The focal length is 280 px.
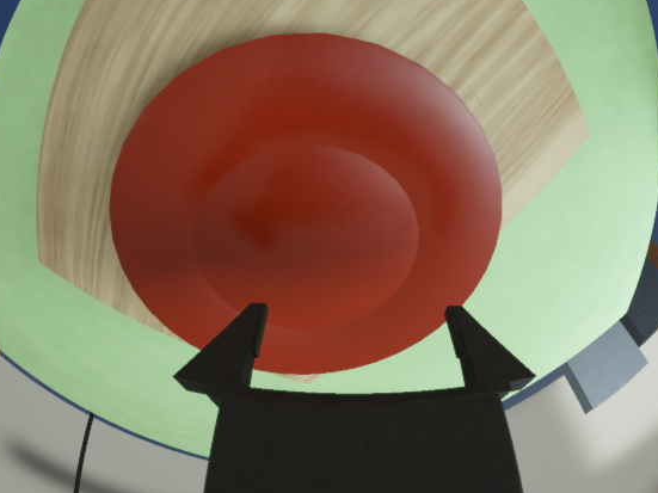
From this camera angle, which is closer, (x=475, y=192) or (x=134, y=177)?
(x=134, y=177)

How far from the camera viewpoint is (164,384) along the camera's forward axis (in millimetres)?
255

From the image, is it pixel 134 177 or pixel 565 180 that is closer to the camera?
pixel 134 177

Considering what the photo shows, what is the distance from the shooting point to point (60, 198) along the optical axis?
0.119 meters

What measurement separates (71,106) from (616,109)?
344 millimetres

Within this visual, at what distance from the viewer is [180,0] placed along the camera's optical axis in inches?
2.97

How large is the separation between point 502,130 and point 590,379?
6.865ft

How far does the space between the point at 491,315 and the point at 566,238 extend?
99mm

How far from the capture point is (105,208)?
12.9 cm

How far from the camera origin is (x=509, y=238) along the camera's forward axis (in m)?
0.168

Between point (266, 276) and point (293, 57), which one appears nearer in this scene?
point (293, 57)

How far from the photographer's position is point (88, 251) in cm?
14.4

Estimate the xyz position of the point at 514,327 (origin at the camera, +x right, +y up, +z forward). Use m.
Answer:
(0.195, -0.086, 0.242)

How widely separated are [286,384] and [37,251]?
0.263m

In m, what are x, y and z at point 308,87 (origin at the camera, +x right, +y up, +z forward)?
(-0.009, 0.062, 0.098)

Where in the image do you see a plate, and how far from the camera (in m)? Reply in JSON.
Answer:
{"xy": [306, 201], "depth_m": 0.136}

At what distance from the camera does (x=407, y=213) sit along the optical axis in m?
0.145

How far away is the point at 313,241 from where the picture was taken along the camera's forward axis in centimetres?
15.1
